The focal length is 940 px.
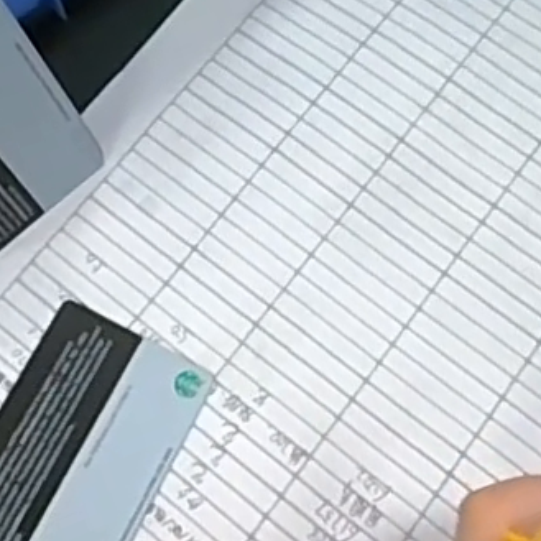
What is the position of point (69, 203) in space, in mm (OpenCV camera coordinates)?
(-65, -22, 301)

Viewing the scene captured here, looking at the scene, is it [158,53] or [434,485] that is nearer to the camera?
[434,485]

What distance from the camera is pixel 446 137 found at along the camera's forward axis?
30.8cm

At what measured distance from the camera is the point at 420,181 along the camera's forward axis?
11.95 inches

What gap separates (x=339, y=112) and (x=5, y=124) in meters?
0.108

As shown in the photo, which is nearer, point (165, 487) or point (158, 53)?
point (165, 487)

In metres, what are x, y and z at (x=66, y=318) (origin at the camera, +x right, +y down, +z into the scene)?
(-0.063, 0.014, 0.292)

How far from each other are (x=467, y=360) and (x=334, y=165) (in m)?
0.074

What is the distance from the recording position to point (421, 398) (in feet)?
0.942

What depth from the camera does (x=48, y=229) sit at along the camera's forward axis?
299 millimetres

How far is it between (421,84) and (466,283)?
0.227ft

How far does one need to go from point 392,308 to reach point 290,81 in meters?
0.084

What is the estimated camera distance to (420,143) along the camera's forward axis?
307mm

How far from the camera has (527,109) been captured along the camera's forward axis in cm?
31.1

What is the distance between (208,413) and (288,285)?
46 millimetres

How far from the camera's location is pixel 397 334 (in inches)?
11.48

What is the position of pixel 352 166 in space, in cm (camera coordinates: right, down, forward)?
(2.7, -3.4, 30.4)

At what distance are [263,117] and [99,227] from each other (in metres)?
0.065

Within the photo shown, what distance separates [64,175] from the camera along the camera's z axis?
295 millimetres

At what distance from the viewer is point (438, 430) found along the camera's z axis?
284 mm

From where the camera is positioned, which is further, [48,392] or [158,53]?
[158,53]
